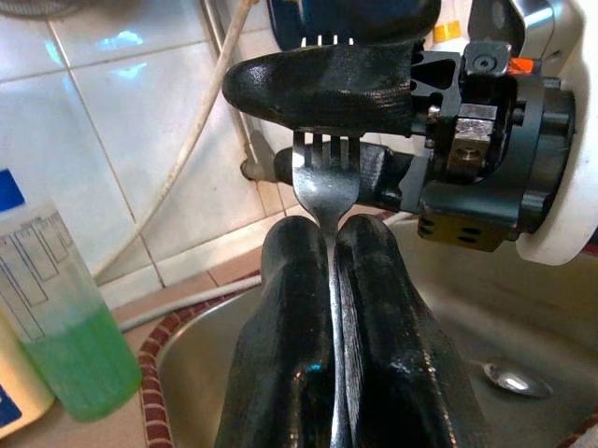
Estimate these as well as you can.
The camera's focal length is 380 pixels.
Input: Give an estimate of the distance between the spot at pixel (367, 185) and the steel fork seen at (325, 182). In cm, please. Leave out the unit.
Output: 3.0
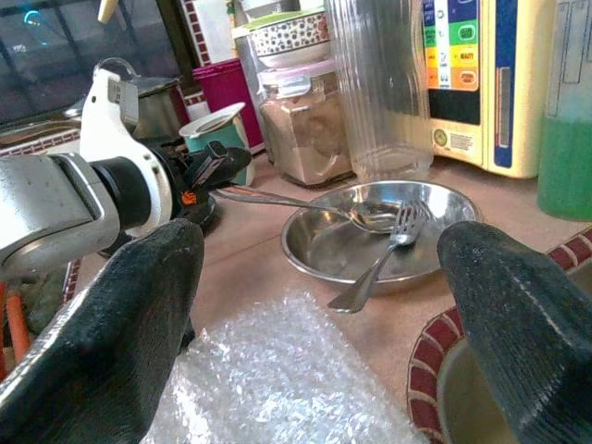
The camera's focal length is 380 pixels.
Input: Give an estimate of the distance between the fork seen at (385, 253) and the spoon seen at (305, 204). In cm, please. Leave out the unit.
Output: 9.1
